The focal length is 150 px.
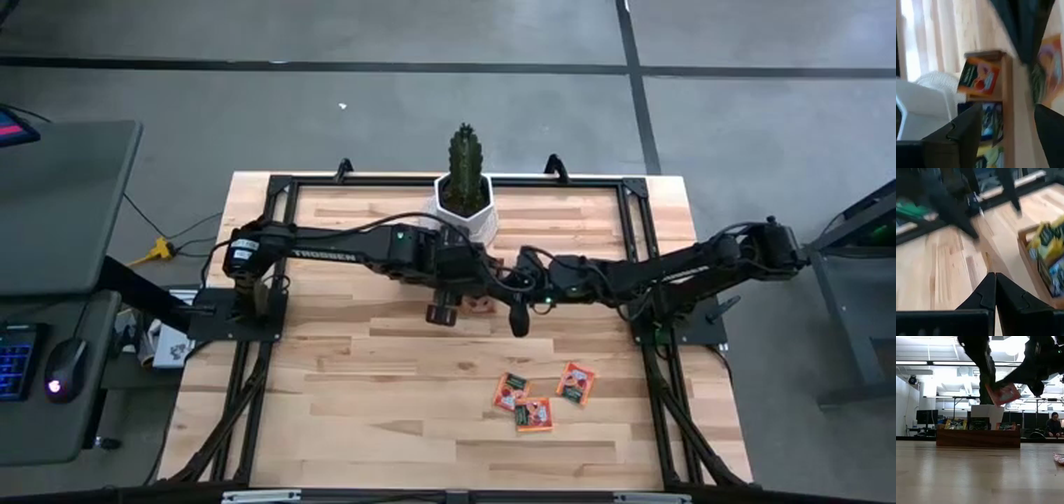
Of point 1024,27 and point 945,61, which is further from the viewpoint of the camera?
point 945,61

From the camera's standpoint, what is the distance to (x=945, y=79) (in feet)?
1.173

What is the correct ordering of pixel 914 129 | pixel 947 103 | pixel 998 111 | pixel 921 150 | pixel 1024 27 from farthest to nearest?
pixel 947 103
pixel 998 111
pixel 914 129
pixel 1024 27
pixel 921 150

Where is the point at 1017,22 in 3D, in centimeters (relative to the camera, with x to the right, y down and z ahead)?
(2.7, -4.5, 10.7)

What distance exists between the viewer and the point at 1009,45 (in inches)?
11.83

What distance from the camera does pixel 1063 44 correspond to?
0.256 metres

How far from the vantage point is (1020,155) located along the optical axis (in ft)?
0.925

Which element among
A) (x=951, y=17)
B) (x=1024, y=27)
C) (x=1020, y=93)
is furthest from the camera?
(x=951, y=17)

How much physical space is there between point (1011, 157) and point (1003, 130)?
60mm

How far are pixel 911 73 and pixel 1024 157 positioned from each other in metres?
0.336

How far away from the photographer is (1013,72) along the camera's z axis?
294 mm

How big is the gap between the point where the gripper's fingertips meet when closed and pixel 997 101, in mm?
156

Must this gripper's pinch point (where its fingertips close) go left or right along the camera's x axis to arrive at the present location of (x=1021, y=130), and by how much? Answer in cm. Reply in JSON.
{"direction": "right", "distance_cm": 5.7}

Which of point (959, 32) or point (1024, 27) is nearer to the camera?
point (1024, 27)

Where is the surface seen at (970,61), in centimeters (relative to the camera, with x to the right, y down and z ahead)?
(-1.5, -3.8, 26.2)

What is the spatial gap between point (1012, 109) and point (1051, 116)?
202 millimetres

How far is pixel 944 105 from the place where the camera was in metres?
0.317

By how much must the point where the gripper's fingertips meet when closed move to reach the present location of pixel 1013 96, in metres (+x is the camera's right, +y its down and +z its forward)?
(0.044, 0.005, 0.185)

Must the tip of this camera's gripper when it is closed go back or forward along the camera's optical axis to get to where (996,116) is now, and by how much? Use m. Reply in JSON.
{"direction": "forward", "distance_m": 0.156}

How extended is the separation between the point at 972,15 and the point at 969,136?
0.323m

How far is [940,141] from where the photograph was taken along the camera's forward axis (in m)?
0.058

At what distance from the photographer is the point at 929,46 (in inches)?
15.40

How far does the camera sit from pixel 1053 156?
2.95 inches

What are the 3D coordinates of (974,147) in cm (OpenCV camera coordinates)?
(-0.3, 3.5, 8.3)

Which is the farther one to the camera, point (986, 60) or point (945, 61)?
point (945, 61)

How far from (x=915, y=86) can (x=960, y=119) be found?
0.218 meters

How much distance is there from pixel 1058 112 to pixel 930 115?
0.222 m
